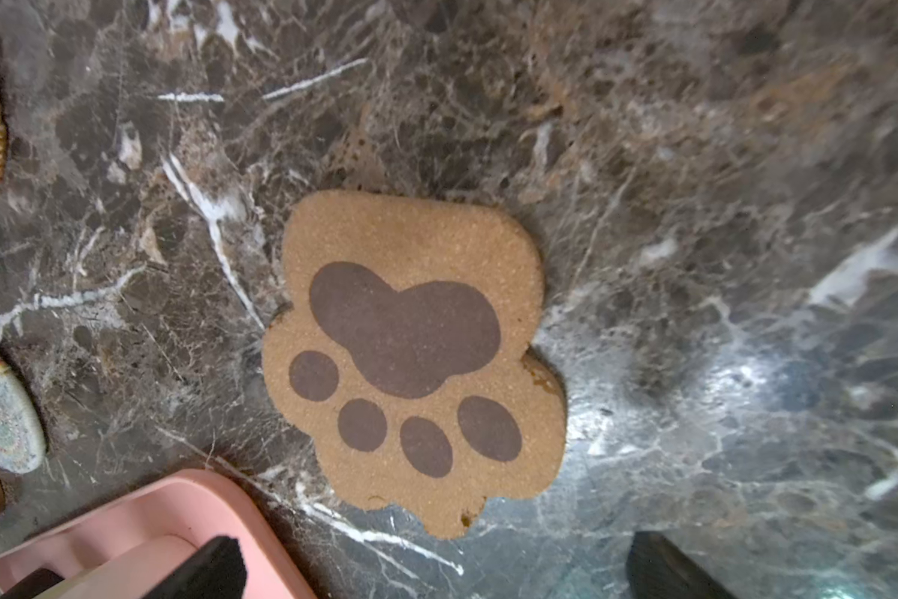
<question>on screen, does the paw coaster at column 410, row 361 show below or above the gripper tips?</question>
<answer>above</answer>
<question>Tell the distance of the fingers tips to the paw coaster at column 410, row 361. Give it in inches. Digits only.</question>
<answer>2.4</answer>
